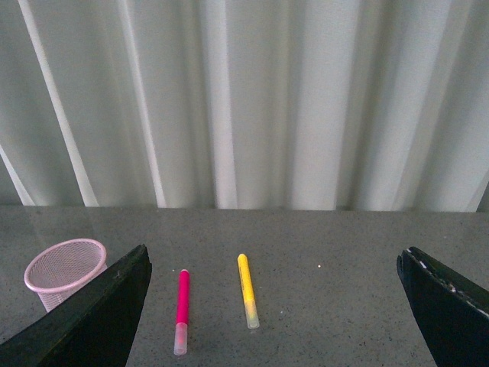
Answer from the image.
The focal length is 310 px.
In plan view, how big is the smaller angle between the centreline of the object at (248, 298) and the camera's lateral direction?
approx. 82°
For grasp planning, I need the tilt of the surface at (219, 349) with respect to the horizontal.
approx. 0°
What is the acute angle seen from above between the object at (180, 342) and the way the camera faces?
approx. 7°
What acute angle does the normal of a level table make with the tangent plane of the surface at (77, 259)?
approx. 34°
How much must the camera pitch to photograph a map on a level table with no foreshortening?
approx. 62°
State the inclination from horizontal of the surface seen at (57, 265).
approx. 55°
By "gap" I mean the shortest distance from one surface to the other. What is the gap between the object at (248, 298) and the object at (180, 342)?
approx. 8 cm
